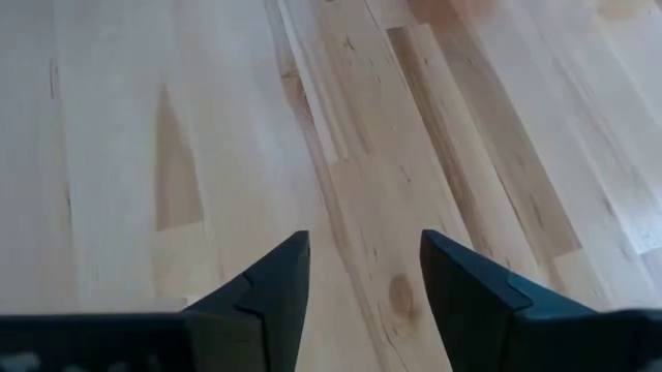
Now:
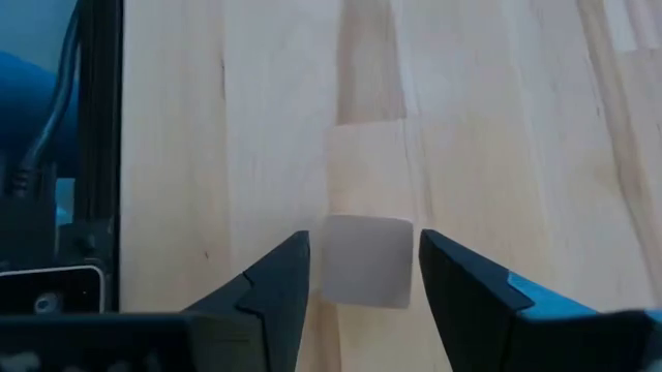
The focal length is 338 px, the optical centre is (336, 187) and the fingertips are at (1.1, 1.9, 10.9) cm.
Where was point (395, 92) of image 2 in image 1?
[196, 203]
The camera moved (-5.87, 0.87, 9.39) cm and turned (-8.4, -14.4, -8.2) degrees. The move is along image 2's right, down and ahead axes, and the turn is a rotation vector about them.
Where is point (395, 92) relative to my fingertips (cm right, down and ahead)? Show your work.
Match in image 1: (196, 203)
Lens distortion: small
Corrected for the turn = (196, 203) rotated by (8.4, 14.4, 8.2) degrees = (290, 141)
Shift in x = 290 − 395 = -105 px
Pixels from centre = 290 − 336 = -46 px
Depth = (focal length × move right − pixels from centre × move ahead) ÷ shift = (338 × (-5.87) − (-46) × 9.39) ÷ (-105) = (-1984.06 − (-431.94)) ÷ (-105) = -1552.12 ÷ (-105) = 14.8 cm
Right of the camera = (x − centre x) × depth ÷ focal length = (395 − 336) × 14.8 ÷ 338 = 2.6 cm
Down from the camera = (y − centre y) × depth ÷ focal length = (92 − 187) × 14.8 ÷ 338 = -4.2 cm
From the fingertips = (right, down, depth) − fingertips = (2.6, -4.2, 14.8) − (1.1, 1.9, 10.9) = (1.5, -6.1, 3.9) cm
Between the fingers? no
